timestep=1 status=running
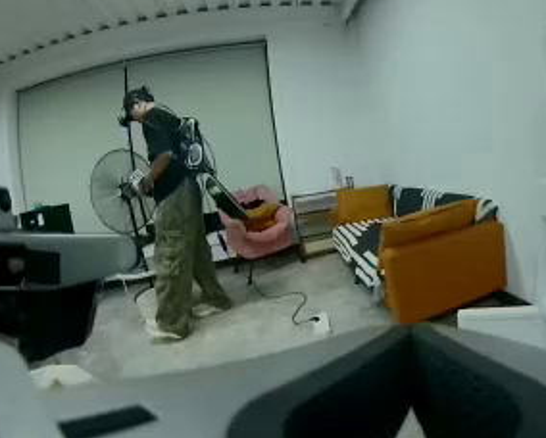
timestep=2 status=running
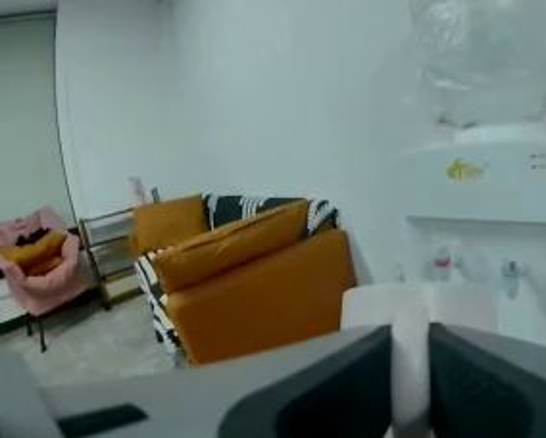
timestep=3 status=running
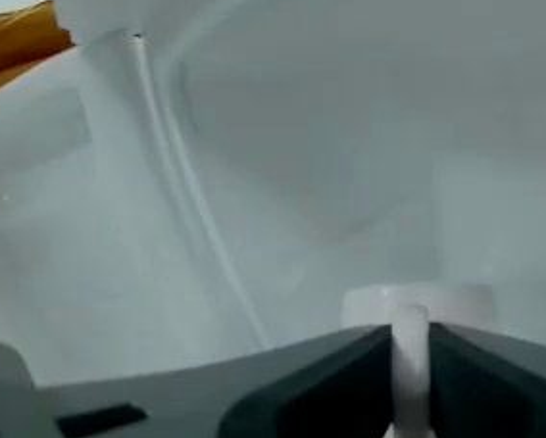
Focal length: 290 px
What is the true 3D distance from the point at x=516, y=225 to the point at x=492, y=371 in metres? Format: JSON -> {"result_m": 0.15}
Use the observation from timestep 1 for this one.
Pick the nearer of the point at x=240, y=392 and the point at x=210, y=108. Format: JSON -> {"result": "point at x=240, y=392"}
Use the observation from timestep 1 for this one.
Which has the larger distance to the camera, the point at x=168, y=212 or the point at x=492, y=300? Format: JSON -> {"result": "point at x=168, y=212"}
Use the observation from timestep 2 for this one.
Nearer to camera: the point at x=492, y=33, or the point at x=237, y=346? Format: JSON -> {"result": "point at x=492, y=33"}
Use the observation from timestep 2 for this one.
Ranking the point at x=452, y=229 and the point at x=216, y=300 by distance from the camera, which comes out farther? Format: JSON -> {"result": "point at x=216, y=300"}
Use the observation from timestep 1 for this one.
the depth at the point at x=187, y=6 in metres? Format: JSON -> {"result_m": 3.02}
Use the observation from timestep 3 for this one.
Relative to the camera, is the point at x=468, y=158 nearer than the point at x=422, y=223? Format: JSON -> {"result": true}
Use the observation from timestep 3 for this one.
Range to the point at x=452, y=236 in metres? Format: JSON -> {"result_m": 0.18}
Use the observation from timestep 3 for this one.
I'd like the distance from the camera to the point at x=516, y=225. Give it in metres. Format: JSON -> {"result_m": 0.15}
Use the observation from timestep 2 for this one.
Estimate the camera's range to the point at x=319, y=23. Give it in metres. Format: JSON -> {"result_m": 0.95}
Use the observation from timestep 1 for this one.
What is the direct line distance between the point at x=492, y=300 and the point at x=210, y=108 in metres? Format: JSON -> {"result_m": 3.38}
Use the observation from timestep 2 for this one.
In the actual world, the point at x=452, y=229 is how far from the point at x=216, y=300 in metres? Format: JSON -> {"result_m": 0.74}
